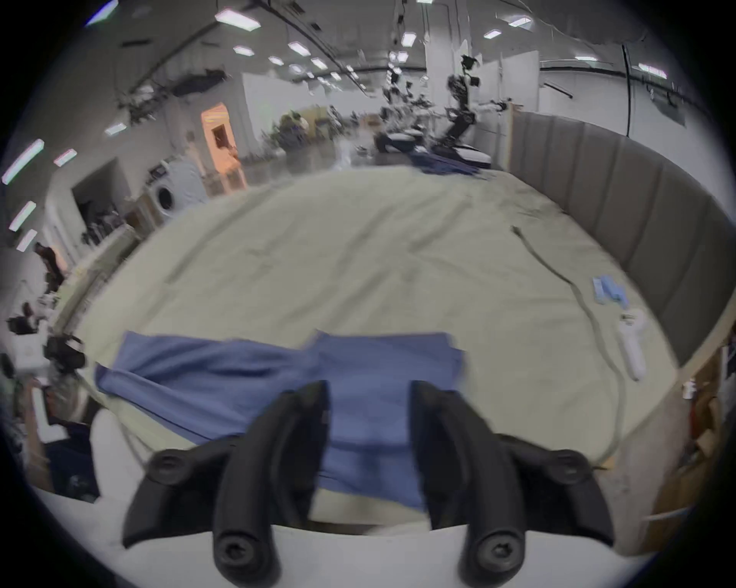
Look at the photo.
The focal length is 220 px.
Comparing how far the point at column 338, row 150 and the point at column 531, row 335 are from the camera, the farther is the point at column 338, row 150.
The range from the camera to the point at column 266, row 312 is 33.5 centimetres.
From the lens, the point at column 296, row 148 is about 545.9 centimetres away.
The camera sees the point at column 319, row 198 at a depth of 70.1 centimetres.
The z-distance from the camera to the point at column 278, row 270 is 41.2 centimetres.
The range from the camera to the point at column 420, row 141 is 344.2 centimetres.
